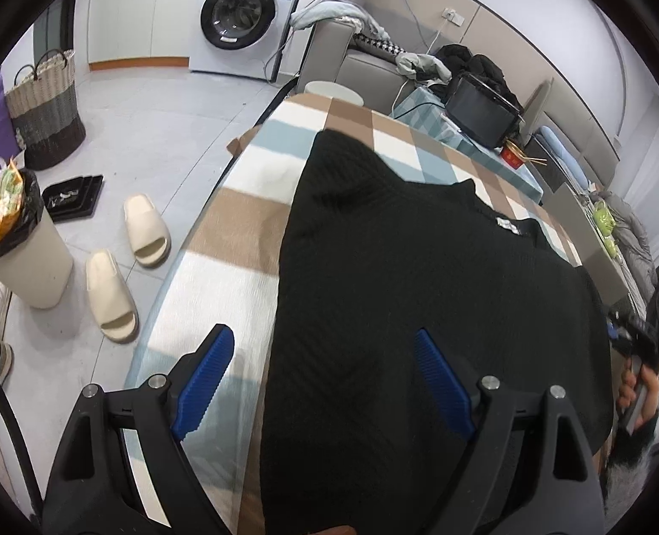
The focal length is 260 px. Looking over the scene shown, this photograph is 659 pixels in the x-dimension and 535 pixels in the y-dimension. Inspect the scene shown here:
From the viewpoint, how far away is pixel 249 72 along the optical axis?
1.498 metres

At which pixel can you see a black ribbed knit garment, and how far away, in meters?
(416, 279), 0.195 meters

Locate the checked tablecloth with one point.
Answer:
(229, 227)

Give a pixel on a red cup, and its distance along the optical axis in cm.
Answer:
(512,156), 91.4 cm

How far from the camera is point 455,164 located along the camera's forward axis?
387mm

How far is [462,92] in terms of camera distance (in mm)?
829

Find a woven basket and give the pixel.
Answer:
(46, 114)

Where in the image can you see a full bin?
(24, 244)

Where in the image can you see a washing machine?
(240, 24)

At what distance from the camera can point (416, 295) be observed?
188 millimetres

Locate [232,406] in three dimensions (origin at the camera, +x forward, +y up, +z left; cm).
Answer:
(12.5, -7.8, 5.3)

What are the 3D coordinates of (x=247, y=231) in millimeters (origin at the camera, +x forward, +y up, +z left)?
(189, 27, 61)

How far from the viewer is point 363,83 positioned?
133.3 centimetres

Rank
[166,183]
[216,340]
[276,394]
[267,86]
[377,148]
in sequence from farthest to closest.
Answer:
[267,86], [166,183], [377,148], [276,394], [216,340]

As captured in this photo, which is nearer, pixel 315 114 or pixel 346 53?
pixel 315 114

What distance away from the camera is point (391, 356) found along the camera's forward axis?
15.4 centimetres

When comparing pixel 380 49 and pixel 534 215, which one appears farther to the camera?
pixel 380 49

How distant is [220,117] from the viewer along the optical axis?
44.89 inches

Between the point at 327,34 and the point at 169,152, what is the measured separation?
3.646ft

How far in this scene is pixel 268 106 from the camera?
1.306m

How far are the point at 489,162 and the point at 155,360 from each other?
1176 millimetres

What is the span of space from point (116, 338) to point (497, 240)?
2.510ft

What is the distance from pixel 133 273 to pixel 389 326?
0.722 meters
